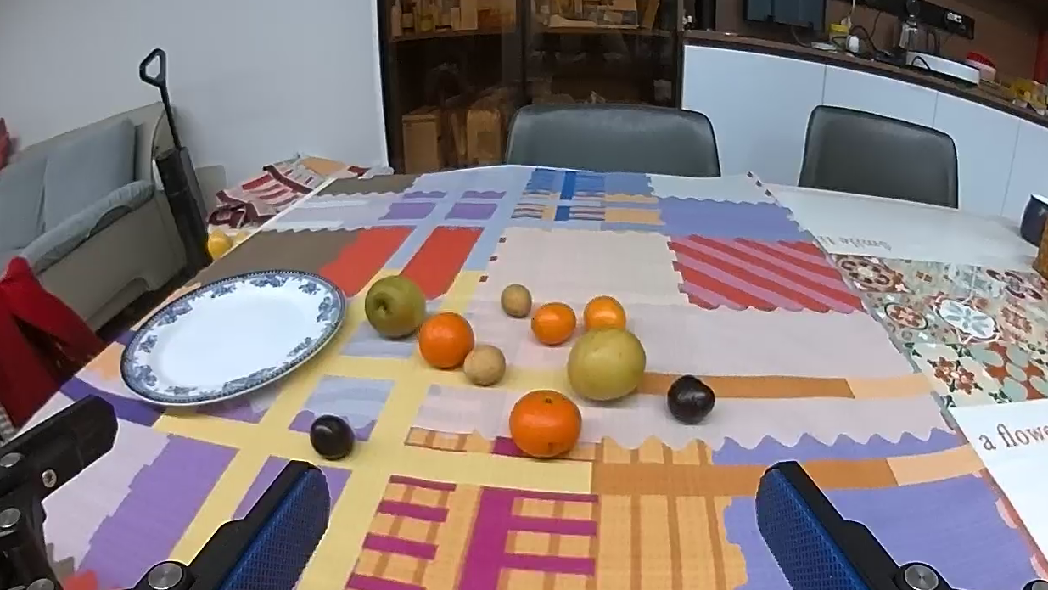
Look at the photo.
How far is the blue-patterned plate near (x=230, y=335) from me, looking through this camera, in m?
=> 0.405
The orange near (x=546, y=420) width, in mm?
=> 40
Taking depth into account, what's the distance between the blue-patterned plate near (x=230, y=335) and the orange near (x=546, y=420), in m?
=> 0.305
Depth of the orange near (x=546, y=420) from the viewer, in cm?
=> 28.6
